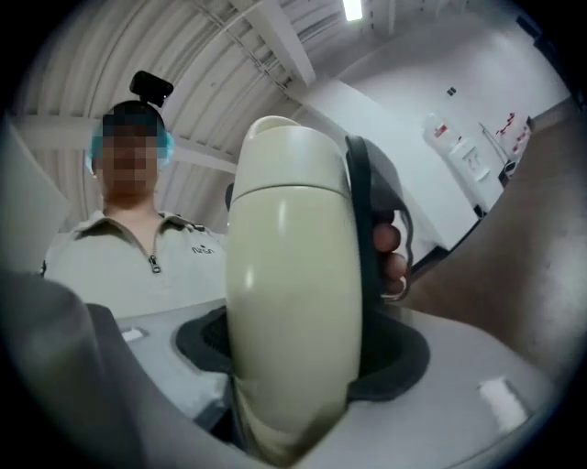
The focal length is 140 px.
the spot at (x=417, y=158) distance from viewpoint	1003 mm.
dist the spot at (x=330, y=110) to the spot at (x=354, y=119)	295 mm.
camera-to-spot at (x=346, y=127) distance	1217 mm.
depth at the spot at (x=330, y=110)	1233 mm.
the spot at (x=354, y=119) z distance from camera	1163 mm.
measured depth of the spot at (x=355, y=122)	1167 mm.
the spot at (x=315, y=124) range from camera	1560 mm.
